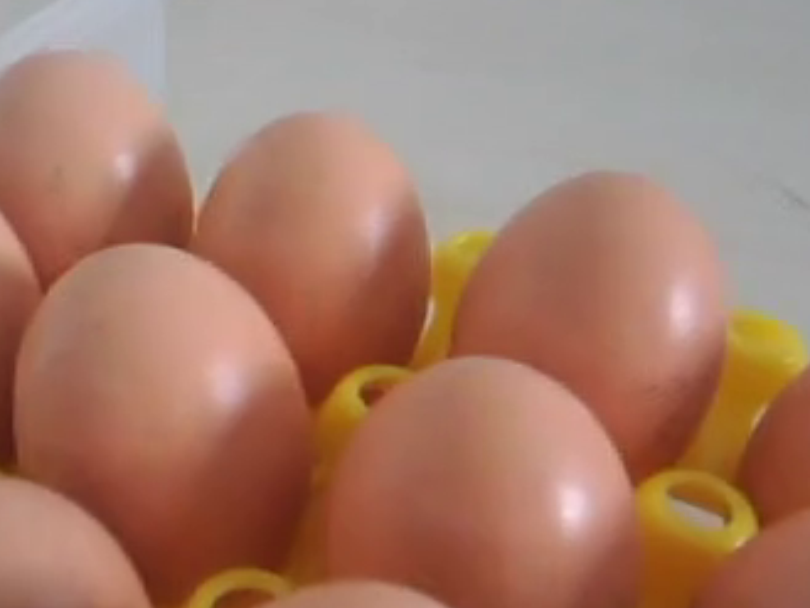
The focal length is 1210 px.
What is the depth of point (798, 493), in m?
0.187
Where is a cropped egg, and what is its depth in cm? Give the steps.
Location: (311, 215)
Edge pixels: (246, 141), (412, 352)
Apparent size = √((412 - 246)² + (352 - 141)²) = 268 px
True size ≈ 4.5 cm
Distance = focal length · true size / apparent size = 1210 · 4.5 / 268 = 20.3 cm
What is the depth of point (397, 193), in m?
0.199
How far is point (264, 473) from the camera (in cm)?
16.0
